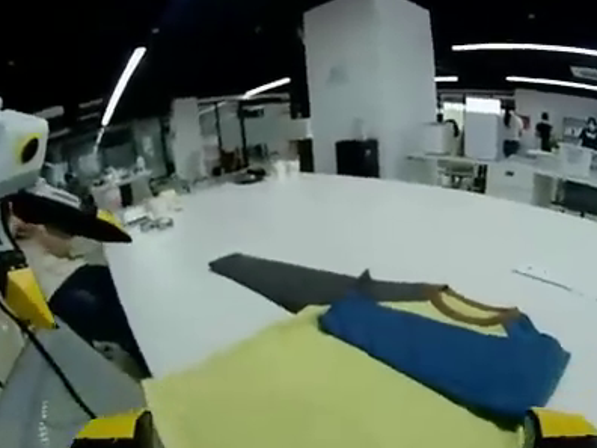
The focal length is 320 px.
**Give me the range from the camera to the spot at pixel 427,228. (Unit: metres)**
0.748 m

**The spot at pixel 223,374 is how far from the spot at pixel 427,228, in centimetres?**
60.5 cm

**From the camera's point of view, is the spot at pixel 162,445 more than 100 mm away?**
Yep

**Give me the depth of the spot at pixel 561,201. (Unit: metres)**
2.356 m

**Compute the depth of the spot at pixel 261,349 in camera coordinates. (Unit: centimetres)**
37.5 cm

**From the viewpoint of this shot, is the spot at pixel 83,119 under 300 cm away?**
Nope

